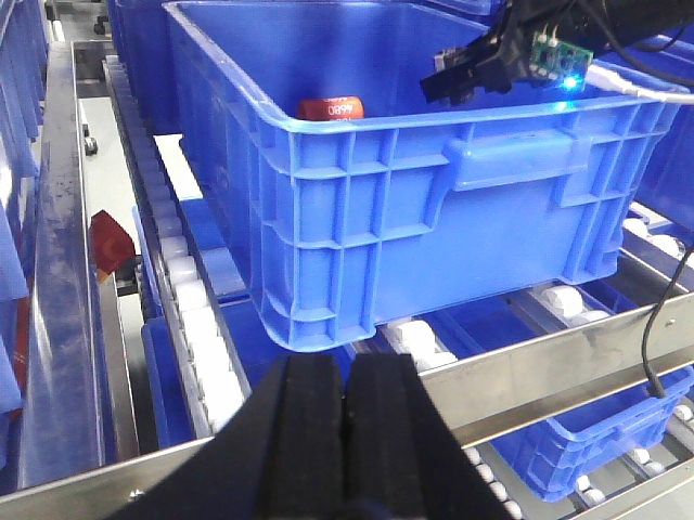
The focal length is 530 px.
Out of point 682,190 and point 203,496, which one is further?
point 682,190

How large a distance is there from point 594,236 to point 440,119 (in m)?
0.213

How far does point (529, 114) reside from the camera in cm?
33.0

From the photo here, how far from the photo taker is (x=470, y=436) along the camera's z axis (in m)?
0.392

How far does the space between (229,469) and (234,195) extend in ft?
1.194

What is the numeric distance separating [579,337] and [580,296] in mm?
76

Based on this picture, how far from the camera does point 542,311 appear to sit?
459mm

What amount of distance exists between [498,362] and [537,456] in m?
0.566

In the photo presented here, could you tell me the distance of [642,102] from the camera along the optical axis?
0.368 metres

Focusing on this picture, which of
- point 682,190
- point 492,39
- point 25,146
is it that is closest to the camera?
point 492,39

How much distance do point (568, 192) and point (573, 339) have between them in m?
0.107

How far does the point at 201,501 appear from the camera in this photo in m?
0.066

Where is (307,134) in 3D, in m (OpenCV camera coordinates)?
(-0.012, -0.055, 0.287)

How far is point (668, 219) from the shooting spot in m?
0.588

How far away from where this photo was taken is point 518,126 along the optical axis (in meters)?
0.339

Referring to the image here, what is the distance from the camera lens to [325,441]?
8.3 cm

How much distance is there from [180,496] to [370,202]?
0.881 feet

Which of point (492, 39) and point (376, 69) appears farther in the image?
point (376, 69)

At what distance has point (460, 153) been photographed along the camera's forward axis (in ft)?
1.042

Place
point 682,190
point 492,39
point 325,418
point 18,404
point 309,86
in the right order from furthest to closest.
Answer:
point 309,86, point 682,190, point 492,39, point 18,404, point 325,418

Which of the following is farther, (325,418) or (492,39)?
(492,39)

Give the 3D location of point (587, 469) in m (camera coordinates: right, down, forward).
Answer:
(0.398, 0.361, 0.840)

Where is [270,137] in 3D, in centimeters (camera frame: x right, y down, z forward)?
(-3.5, -5.8, 31.3)
